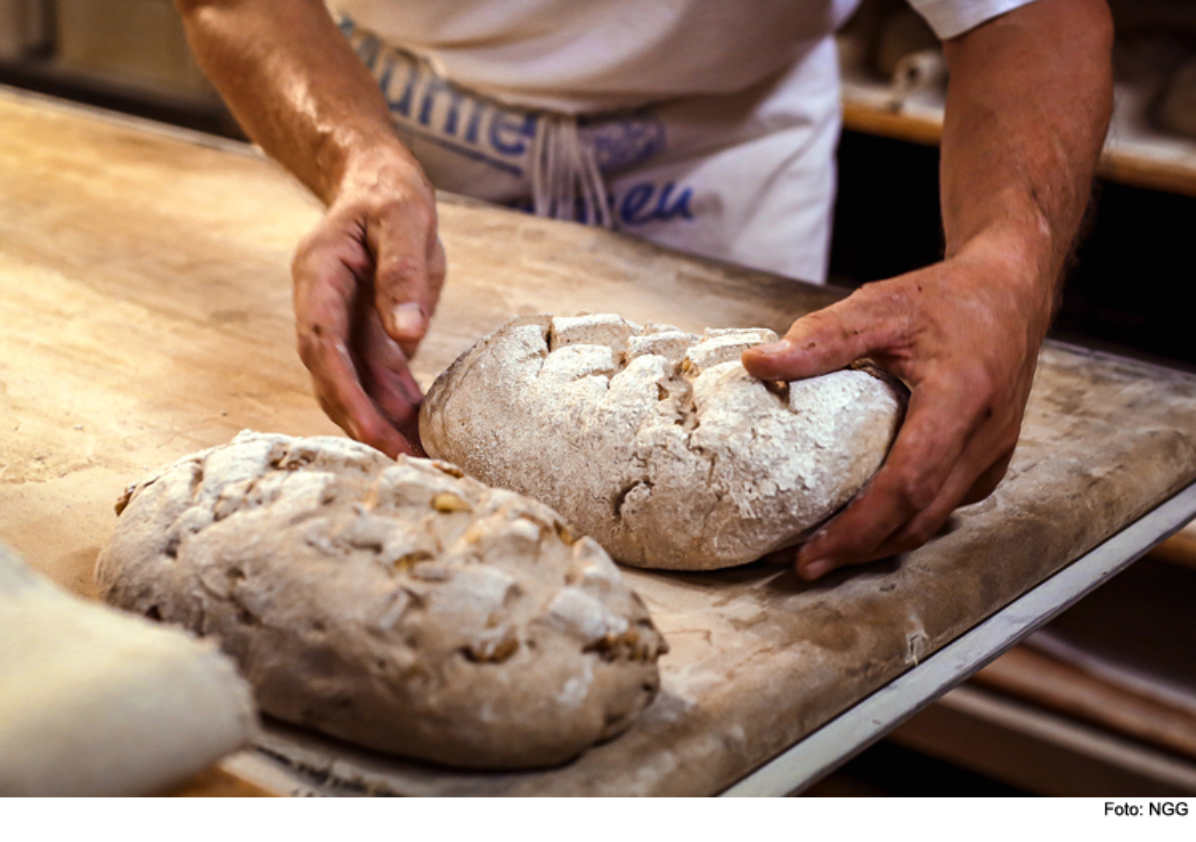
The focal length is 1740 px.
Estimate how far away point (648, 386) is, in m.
0.945
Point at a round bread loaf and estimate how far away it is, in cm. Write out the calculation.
Position in the image: (389, 600)
Opposite edges: (121, 514), (657, 686)
Span in the image = sqrt((657 - 121)^2 + (686 - 514)^2) = 563 px
Physical span: about 26.0 cm
Depth = focal length * physical span / span in the image = 1740 * 26.0 / 563 = 80.4 cm
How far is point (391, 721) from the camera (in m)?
0.781
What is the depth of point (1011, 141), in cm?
107.4
